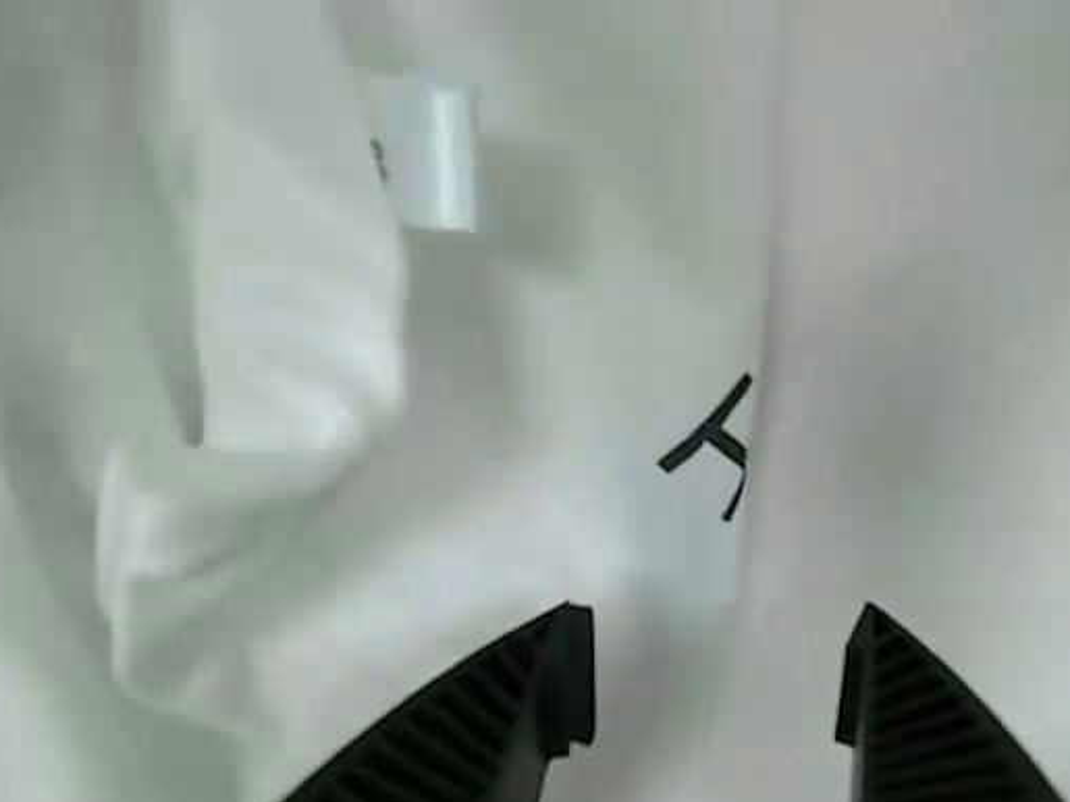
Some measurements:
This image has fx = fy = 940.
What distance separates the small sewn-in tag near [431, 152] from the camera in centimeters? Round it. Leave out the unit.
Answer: 12
